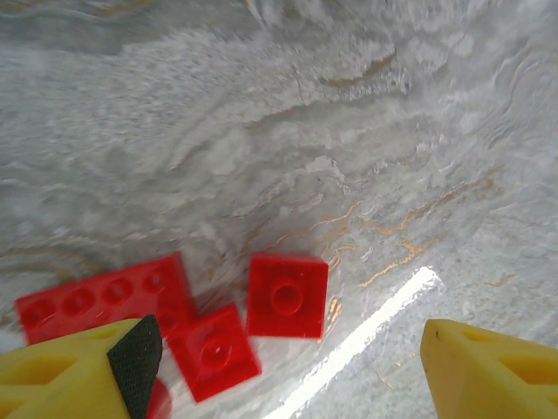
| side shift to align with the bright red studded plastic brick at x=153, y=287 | 5.4 centimetres left |
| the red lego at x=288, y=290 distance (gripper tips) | 4.7 centimetres |
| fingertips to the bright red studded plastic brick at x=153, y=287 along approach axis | 4.2 centimetres |
